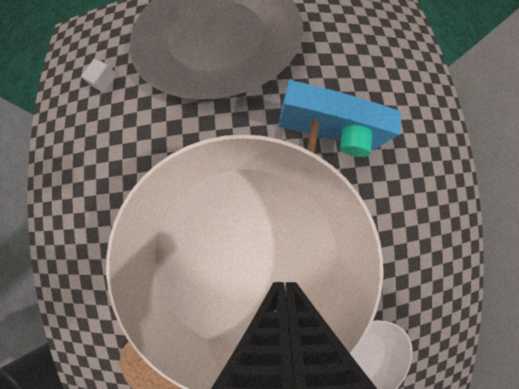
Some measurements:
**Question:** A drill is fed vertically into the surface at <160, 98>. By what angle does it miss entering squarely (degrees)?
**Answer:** 0 deg

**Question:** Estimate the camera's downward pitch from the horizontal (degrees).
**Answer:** 84 deg

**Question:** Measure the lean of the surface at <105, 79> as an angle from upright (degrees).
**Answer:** 0 deg

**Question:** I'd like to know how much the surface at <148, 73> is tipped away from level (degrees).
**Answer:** 21 deg

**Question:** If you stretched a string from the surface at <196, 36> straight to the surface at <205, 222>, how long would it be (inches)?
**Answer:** 7 inches

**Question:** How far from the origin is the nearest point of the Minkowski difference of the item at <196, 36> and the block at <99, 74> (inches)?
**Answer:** 1 inch

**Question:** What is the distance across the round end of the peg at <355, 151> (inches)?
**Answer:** 1 inch

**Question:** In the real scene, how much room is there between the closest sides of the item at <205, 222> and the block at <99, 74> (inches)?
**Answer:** 6 inches

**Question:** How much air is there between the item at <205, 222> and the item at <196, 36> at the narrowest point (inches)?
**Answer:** 2 inches

